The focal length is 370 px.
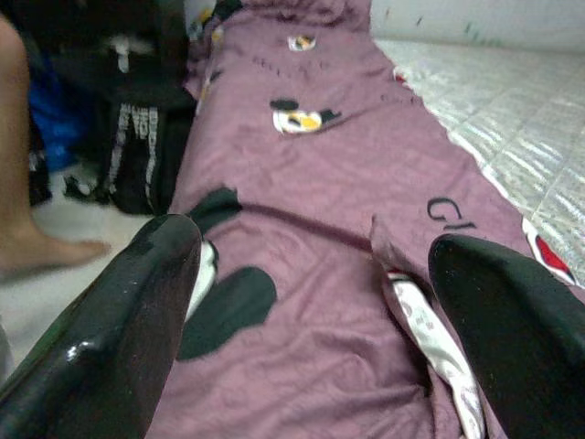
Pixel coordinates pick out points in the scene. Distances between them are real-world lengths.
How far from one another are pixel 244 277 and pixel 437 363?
0.184 metres

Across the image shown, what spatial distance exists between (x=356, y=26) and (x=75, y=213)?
1.014 metres

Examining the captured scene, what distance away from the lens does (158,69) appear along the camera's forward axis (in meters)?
0.984

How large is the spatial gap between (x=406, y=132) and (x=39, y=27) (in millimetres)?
874

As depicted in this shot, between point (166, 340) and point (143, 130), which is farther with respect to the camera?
point (143, 130)

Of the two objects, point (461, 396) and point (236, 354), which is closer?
point (461, 396)

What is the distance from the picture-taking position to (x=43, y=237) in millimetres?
806

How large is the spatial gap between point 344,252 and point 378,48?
878 millimetres

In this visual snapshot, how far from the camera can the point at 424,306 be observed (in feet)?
0.894

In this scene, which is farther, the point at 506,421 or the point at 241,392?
the point at 241,392

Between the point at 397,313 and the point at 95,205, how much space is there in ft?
3.361

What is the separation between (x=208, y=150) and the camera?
0.568 m

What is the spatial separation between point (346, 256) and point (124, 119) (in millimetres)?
791

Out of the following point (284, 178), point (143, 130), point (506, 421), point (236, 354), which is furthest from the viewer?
point (143, 130)

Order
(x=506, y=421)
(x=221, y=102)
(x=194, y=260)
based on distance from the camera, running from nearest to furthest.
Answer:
(x=506, y=421), (x=194, y=260), (x=221, y=102)

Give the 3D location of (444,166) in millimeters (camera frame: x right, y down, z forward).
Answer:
(220, -75, 543)

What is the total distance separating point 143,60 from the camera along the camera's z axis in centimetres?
95.9

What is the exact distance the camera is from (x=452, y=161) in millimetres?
559

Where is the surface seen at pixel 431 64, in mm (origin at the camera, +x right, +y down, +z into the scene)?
(409, -458, 1104)

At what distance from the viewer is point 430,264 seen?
104mm

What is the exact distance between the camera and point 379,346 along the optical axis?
275 mm

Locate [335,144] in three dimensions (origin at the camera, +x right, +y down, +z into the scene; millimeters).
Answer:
(64, -117, 590)

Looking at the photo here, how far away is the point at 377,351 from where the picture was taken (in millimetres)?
274
